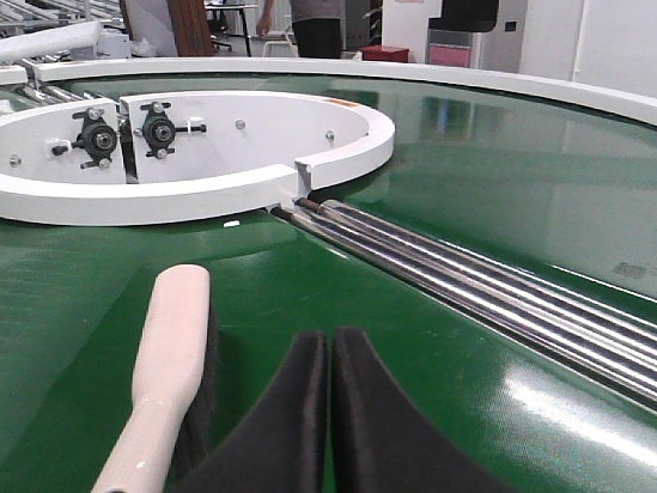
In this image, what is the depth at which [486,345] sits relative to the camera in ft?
1.43

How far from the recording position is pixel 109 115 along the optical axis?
3.411 ft

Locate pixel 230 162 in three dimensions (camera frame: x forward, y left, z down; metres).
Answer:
(1.156, 0.192, -0.166)

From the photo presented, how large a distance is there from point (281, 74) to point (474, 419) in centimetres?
143.1

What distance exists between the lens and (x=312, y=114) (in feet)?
3.57

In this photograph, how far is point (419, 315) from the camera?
47.2 cm

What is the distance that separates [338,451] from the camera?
4.21 inches

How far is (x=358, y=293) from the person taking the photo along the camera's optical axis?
50.5cm

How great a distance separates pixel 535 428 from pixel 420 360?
3.50 inches

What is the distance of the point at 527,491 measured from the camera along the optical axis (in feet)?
1.03

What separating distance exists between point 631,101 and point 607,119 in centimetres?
5.4

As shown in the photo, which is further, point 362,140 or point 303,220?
point 362,140

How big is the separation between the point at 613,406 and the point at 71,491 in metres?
0.32

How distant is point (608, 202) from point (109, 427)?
607 mm

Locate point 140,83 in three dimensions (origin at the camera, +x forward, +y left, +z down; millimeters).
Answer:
(1475, 471, -411)

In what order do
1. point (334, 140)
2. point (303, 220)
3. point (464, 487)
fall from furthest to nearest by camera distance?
point (334, 140)
point (303, 220)
point (464, 487)

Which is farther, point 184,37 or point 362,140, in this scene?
point 184,37

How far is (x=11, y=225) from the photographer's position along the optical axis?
2.059ft

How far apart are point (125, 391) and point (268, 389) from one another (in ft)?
1.07

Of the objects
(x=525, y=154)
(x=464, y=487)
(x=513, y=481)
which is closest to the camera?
(x=464, y=487)

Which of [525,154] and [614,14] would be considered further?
[614,14]

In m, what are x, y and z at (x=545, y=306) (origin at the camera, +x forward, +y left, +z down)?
(0.489, -0.177, 0.049)

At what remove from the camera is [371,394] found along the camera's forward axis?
0.297ft
